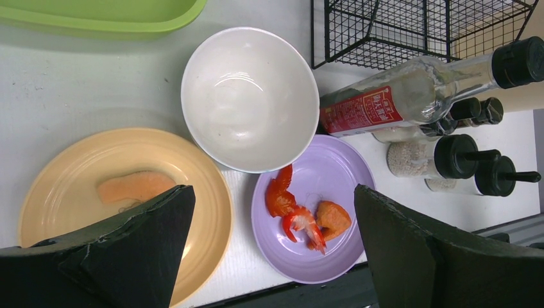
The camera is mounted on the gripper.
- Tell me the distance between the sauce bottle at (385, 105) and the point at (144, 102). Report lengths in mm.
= 259
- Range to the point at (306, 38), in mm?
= 403
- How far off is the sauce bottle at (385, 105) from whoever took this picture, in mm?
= 273
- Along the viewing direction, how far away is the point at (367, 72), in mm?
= 448
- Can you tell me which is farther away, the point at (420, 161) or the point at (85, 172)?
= point at (420, 161)
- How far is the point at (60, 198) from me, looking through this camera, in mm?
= 265
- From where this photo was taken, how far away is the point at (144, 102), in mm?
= 312
